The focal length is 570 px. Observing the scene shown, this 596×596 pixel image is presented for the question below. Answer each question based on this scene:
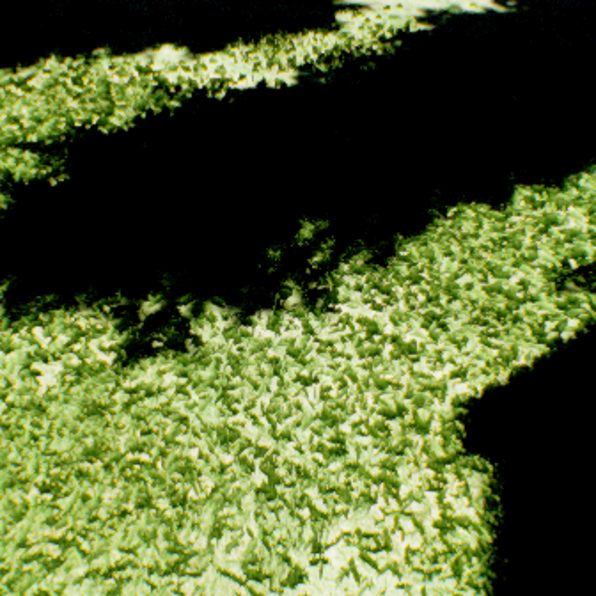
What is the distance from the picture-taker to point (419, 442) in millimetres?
3553

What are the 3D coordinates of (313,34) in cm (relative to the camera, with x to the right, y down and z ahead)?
(21, -371, 781)

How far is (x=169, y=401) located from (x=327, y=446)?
104 centimetres

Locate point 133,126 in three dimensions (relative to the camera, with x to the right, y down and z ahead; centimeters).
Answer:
(-170, -178, 574)

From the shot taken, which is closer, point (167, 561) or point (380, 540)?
point (167, 561)

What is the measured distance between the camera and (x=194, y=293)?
4306mm

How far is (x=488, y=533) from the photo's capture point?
3.16m

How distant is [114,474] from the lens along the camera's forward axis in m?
3.20

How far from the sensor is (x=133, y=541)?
10.1 ft

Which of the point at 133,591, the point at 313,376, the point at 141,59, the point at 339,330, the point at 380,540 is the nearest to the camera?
the point at 133,591

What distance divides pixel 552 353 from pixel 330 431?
5.50ft

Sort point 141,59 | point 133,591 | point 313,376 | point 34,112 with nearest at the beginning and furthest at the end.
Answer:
1. point 133,591
2. point 313,376
3. point 34,112
4. point 141,59

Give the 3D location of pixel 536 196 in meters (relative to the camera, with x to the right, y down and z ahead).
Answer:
(2.21, -0.96, 5.32)

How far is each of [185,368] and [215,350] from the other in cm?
24

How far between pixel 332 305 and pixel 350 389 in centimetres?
76

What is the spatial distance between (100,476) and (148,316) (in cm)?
121

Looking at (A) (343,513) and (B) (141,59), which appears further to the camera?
(B) (141,59)

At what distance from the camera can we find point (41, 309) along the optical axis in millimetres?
4082

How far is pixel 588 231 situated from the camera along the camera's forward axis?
4.91m

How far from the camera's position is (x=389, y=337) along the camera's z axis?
3993mm

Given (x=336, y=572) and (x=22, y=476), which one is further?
(x=22, y=476)

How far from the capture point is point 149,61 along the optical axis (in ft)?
23.0

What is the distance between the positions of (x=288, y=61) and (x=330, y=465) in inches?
222
